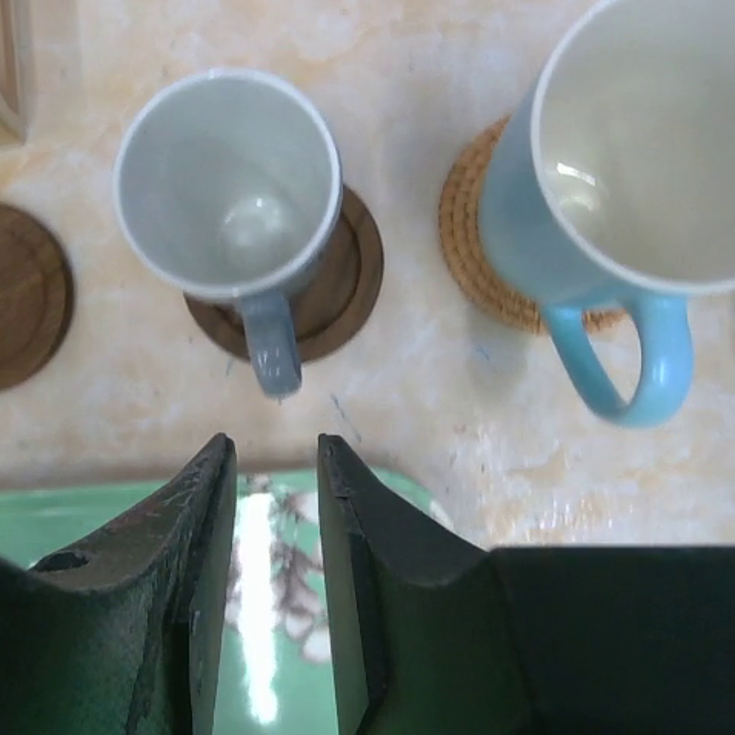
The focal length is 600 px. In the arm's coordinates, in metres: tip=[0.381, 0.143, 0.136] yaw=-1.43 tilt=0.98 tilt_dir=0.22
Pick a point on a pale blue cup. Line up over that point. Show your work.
Pale blue cup: at (681, 223)
Spot straight below the gripper: (310, 448)
Offset right in the image ≈ 0.126 m
Offset up in the image ≈ 0.075 m
Image right, in the arm's axes = (cos(yaw), sin(yaw)) = (cos(-1.43), sin(-1.43)) = (0.140, -0.990)
Image up, in the arm's axes = (-sin(yaw), cos(yaw)) = (0.990, 0.140)
Move = offset right × image right + offset up × image up = 0.126 × (0.140, -0.990) + 0.075 × (0.990, 0.140) = (0.092, -0.114) m
Target = tip + move = (0.381, 0.143) + (0.092, -0.114) = (0.473, 0.029) m
Length of the move = √(0.092² + (-0.114)²) = 0.146 m
Lined up already (within 0.02 m)? 0.146 ≥ 0.02, so no
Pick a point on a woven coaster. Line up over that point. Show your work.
Woven coaster: at (475, 277)
Spot straight below the gripper: (310, 448)
Offset right in the image ≈ 0.072 m
Offset up in the image ≈ 0.075 m
Image right, in the arm's axes = (cos(yaw), sin(yaw)) = (cos(-1.43), sin(-1.43)) = (0.140, -0.990)
Image up, in the arm's axes = (-sin(yaw), cos(yaw)) = (0.990, 0.140)
Move = offset right × image right + offset up × image up = 0.072 × (0.140, -0.990) + 0.075 × (0.990, 0.140) = (0.084, -0.061) m
Target = tip + move = (0.381, 0.143) + (0.084, -0.061) = (0.465, 0.082) m
Length of the move = √(0.084² + (-0.061)²) = 0.104 m
Lined up already (within 0.02 m)? 0.104 ≥ 0.02, so no
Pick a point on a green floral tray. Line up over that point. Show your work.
Green floral tray: at (274, 672)
Spot straight below the gripper: (310, 448)
Offset right in the image ≈ -0.015 m
Offset up in the image ≈ -0.097 m
Image right, in the arm's axes = (cos(yaw), sin(yaw)) = (cos(-1.43), sin(-1.43)) = (0.140, -0.990)
Image up, in the arm's axes = (-sin(yaw), cos(yaw)) = (0.990, 0.140)
Move = offset right × image right + offset up × image up = -0.015 × (0.140, -0.990) + (-0.097) × (0.990, 0.140) = (-0.098, 0.001) m
Target = tip + move = (0.381, 0.143) + (-0.098, 0.001) = (0.283, 0.144) m
Length of the move = √((-0.098)² + 0.001²) = 0.098 m
Lined up already (within 0.02 m)? 0.098 ≥ 0.02, so no
